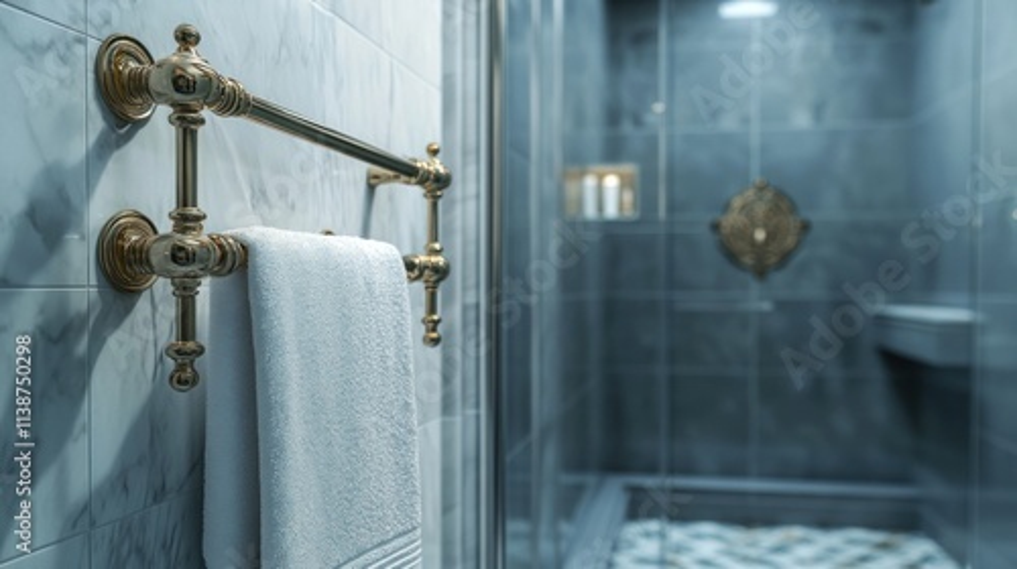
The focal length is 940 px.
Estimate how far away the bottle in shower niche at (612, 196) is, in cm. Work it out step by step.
Edge pixels: (611, 173), (611, 219)
True size ≈ 11.3 cm
Size in the image = 219 − 173 = 46 px
Depth = focal length × true size / size in the image = 940 × 11.3 / 46 = 230.9 cm
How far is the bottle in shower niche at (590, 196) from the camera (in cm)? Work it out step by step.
Edge pixels: (590, 172), (590, 219)
True size ≈ 11.4 cm
Size in the image = 219 − 172 = 47 px
Depth = focal length × true size / size in the image = 940 × 11.4 / 47 = 228.0 cm
